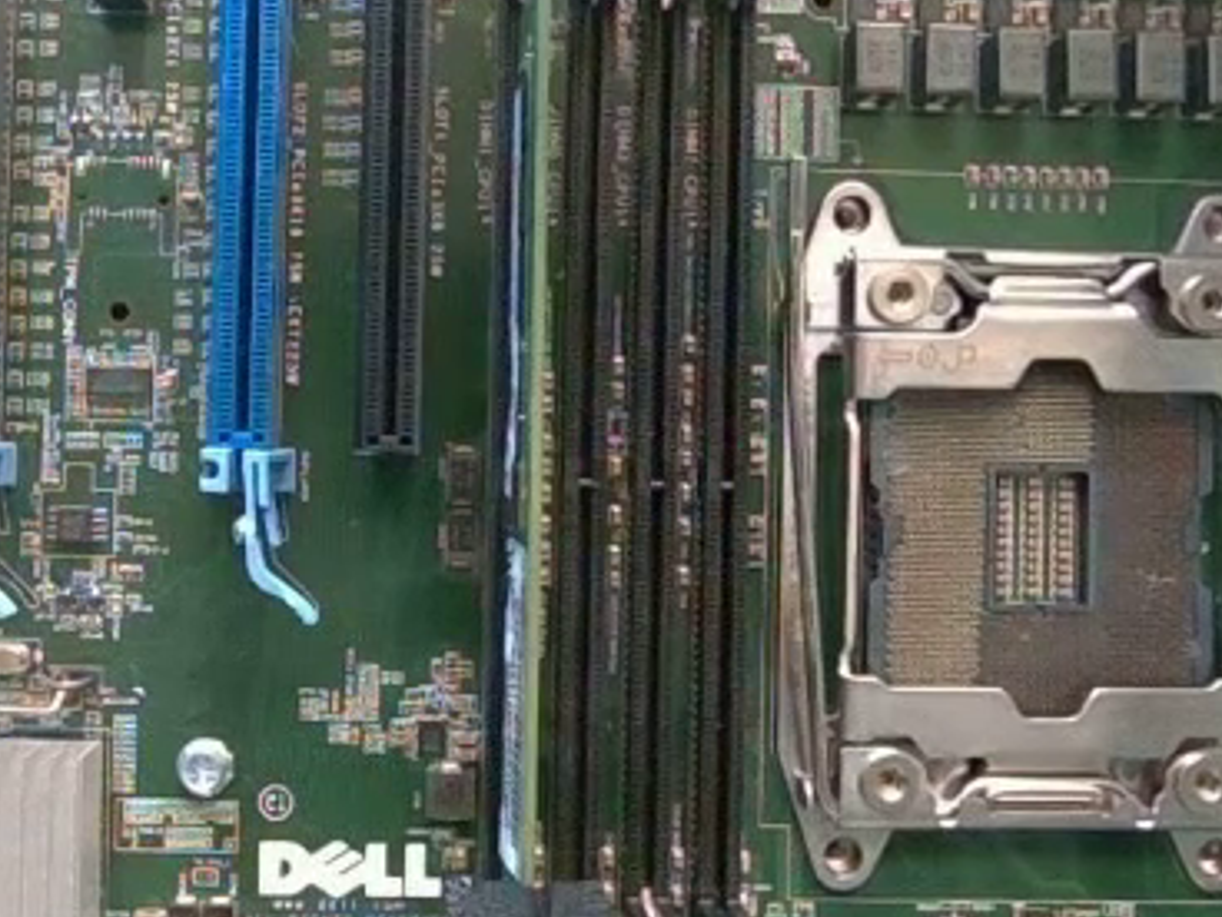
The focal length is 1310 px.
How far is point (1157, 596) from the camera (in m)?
0.191
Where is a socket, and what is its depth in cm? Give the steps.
Pixel: (1041, 523)
Edge pixels: (1032, 828), (1040, 253)
Size in the image = √((1040 − 1032)² + (828 − 253)²) = 575 px
Real size ≈ 8.3 cm
Distance from the camera = focal length × real size / size in the image = 1310 × 8.3 / 575 = 18.9 cm
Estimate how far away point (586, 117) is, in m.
0.191
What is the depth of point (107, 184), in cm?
19.1
